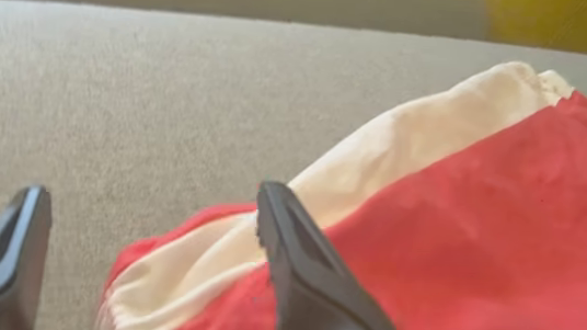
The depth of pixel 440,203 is 203 millimetres.
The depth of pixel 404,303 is 179 millimetres.
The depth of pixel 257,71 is 267 millimetres.
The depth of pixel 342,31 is 338 millimetres.
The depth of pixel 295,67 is 282 millimetres.
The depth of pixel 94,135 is 194 millimetres.
